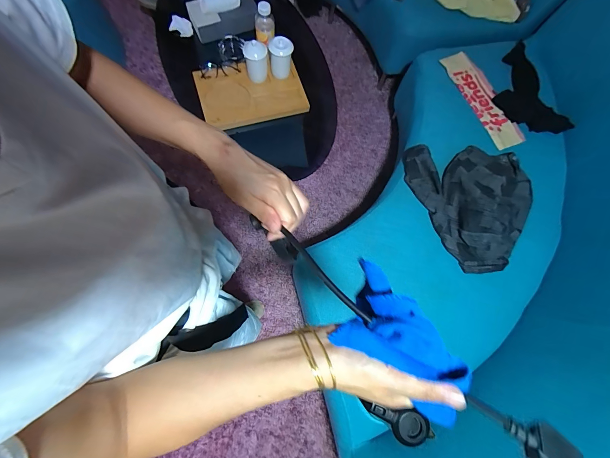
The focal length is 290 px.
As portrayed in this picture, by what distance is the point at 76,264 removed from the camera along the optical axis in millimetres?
176

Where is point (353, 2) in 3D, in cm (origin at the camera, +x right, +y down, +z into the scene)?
(26.2, -123.2, 155.3)

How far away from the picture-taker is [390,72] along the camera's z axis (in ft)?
5.407

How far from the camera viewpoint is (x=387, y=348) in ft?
0.756

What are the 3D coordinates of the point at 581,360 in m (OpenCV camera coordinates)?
(0.669, 0.318, 0.690)

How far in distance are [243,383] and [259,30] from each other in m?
1.211

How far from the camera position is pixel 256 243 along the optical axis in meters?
1.386

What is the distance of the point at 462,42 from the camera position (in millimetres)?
1416

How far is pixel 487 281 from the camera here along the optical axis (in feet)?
3.662

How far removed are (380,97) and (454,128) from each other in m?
0.683

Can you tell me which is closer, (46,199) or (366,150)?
(46,199)

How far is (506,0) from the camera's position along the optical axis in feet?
4.571

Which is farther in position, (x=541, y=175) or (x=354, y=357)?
(x=541, y=175)

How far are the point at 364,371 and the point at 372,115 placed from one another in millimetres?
1677

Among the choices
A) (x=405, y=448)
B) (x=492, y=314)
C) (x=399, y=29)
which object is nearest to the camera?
(x=405, y=448)

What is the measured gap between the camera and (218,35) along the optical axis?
1167 mm

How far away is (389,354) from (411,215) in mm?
833

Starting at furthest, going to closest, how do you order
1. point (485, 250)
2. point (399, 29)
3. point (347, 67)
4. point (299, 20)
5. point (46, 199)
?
1. point (347, 67)
2. point (399, 29)
3. point (299, 20)
4. point (485, 250)
5. point (46, 199)

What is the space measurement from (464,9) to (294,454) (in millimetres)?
2155

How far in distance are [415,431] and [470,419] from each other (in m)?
0.176

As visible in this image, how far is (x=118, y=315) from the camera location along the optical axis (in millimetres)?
201

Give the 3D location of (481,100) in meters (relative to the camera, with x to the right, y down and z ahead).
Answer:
(0.726, -0.531, 1.176)

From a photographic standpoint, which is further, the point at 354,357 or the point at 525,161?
the point at 525,161
